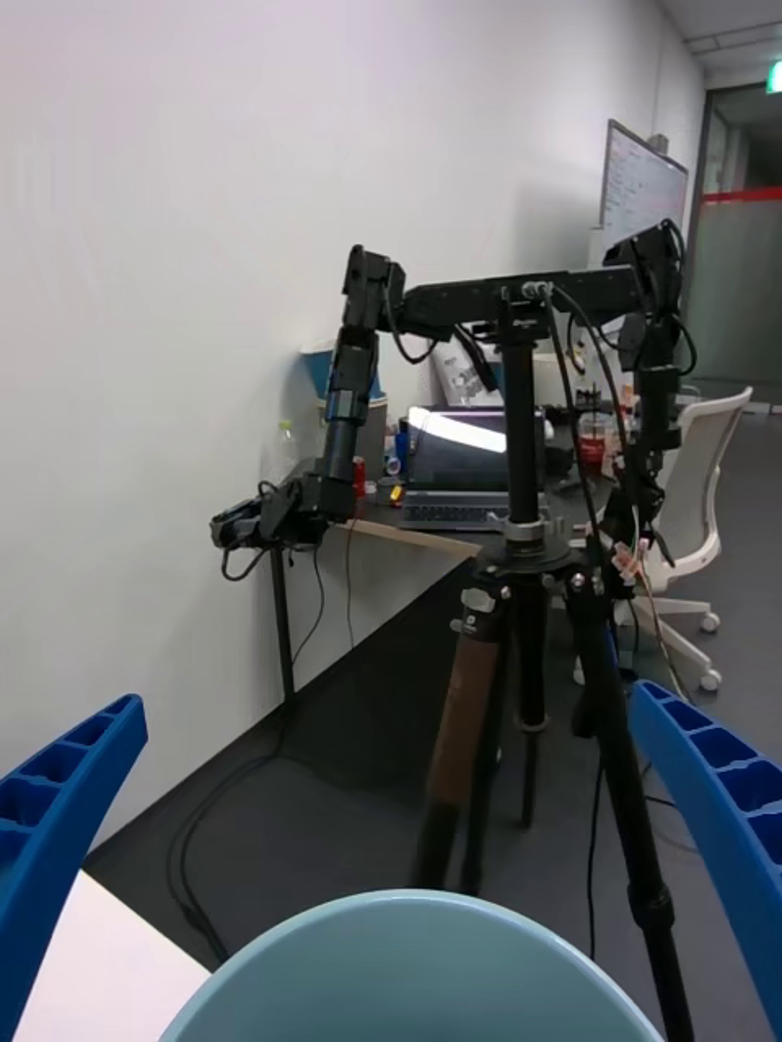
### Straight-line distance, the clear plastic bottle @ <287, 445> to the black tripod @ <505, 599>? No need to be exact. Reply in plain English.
A straight line from the clear plastic bottle @ <287, 445> to the black tripod @ <505, 599> would be 1.21 m long.

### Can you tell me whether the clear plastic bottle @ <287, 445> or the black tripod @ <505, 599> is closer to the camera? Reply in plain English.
Between the black tripod @ <505, 599> and the clear plastic bottle @ <287, 445>, the nearer to the camera turns out to be the black tripod.

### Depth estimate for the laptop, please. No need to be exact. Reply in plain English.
The laptop appears at a camera distance of 1.68 m.

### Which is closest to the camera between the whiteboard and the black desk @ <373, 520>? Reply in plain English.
Looking at the whiteboard and the black desk @ <373, 520>, the camera sits closer to the black desk.

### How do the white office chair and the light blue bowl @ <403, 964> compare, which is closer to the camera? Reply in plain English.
Of the white office chair and the light blue bowl @ <403, 964>, nearest the camera position is the light blue bowl.

